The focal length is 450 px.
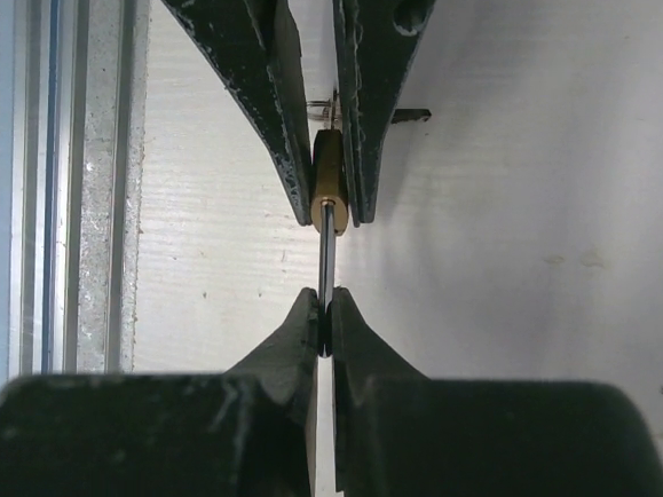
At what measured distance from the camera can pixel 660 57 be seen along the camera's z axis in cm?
15.3

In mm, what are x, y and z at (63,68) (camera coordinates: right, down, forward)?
(-142, -96, 233)

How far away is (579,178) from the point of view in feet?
0.534

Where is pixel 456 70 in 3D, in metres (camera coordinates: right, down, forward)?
(0.049, -0.070, 0.173)

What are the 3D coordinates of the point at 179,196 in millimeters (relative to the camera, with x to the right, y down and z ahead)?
(-74, -25, 214)

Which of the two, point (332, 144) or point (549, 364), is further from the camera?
point (549, 364)

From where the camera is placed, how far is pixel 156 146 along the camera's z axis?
0.709 feet

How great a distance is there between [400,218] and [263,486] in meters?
0.150

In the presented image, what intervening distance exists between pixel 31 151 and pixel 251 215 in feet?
0.461

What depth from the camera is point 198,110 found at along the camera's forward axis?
0.681ft

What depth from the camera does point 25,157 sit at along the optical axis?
244 millimetres

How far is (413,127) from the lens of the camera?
7.05 inches

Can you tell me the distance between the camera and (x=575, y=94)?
161mm

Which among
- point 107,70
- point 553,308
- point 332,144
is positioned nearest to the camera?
point 332,144

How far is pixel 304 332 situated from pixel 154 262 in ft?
0.479

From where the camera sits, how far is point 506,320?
6.85 inches

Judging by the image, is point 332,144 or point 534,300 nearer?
point 332,144

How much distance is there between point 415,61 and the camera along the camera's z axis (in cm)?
17.7

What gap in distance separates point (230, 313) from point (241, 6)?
0.149 m

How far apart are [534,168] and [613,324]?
64 mm

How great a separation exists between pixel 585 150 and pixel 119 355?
238 mm

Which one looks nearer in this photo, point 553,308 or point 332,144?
point 332,144

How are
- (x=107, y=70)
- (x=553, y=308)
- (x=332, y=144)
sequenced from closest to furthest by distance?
(x=332, y=144) < (x=553, y=308) < (x=107, y=70)
